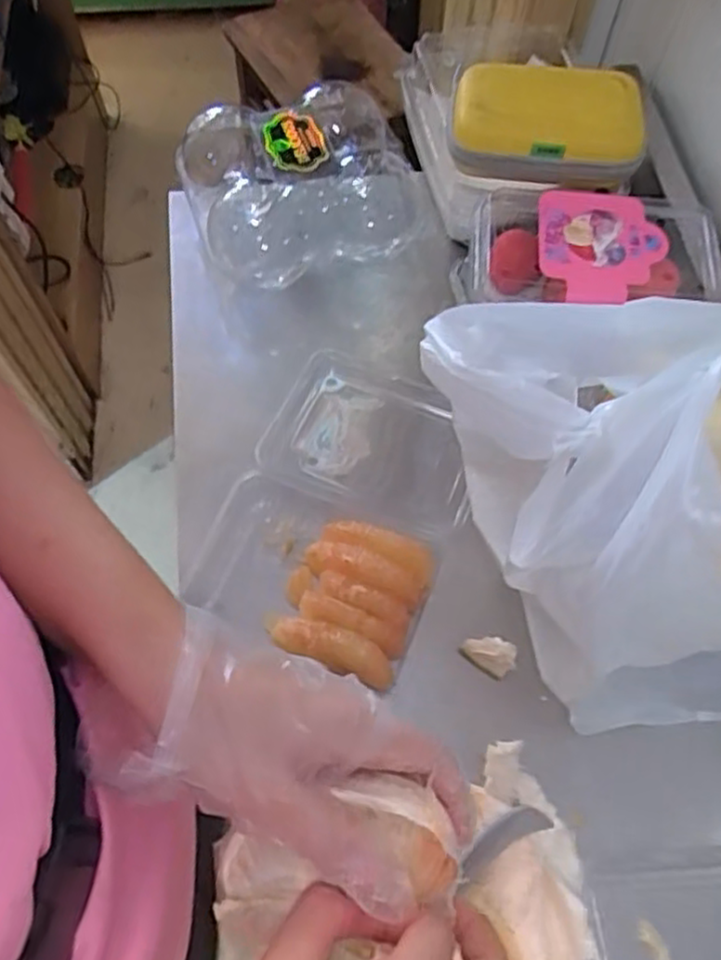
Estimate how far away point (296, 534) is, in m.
0.537
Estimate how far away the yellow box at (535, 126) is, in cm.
57.3
